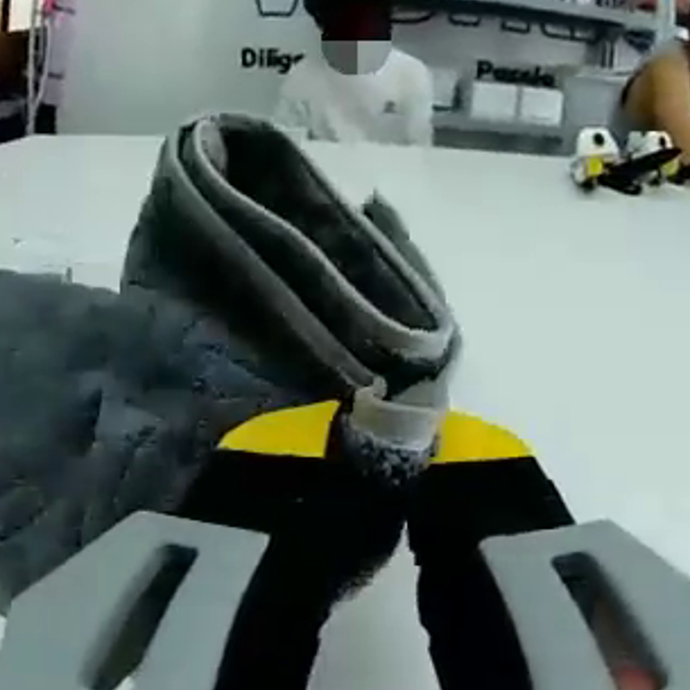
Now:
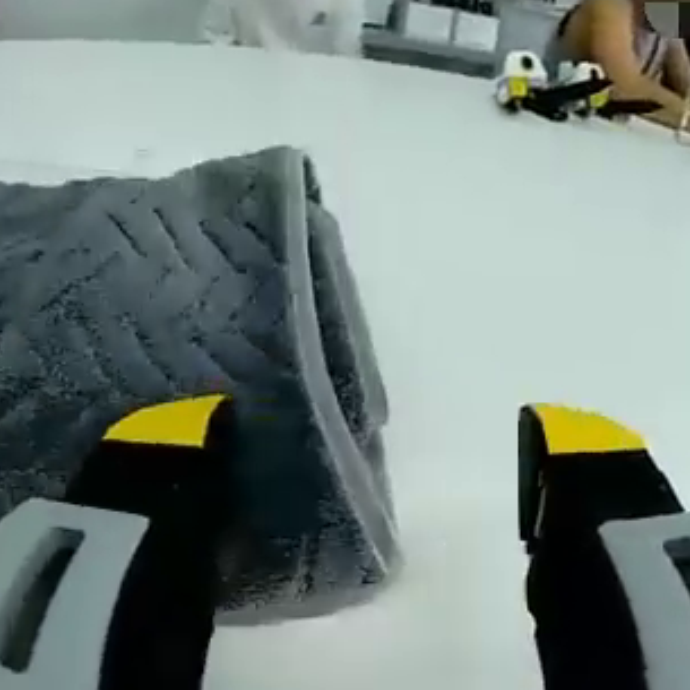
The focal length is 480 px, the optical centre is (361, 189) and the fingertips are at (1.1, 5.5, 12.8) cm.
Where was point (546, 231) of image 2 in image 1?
[634, 311]
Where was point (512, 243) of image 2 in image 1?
[604, 326]
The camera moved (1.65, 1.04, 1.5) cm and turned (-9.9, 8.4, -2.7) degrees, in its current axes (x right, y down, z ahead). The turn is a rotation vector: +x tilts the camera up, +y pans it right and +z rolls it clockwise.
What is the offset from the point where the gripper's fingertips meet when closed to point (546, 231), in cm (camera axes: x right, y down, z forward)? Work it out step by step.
In image 1: (634, 311)
Lens distortion: too large to triangulate
Depth by eye ≈ 32.1 cm
Right of the camera ≈ 13.1 cm
Down from the camera ≈ 3.0 cm
From the fingertips = (right, down, depth) − fingertips = (13.1, 3.0, 32.1) − (1.1, 5.5, 12.8) = (12.0, -2.5, 19.3) cm
Would the fingertips close on that exact spot? no
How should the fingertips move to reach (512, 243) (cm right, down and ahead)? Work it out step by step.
In image 1: (604, 326)
Lens distortion: too large to triangulate
Depth by eye ≈ 29.9 cm
Right of the camera ≈ 9.8 cm
Down from the camera ≈ 3.5 cm
From the fingertips = (right, down, depth) − fingertips = (9.8, 3.5, 29.9) − (1.1, 5.5, 12.8) = (8.7, -2.0, 17.1) cm
Would the fingertips close on that exact spot? no
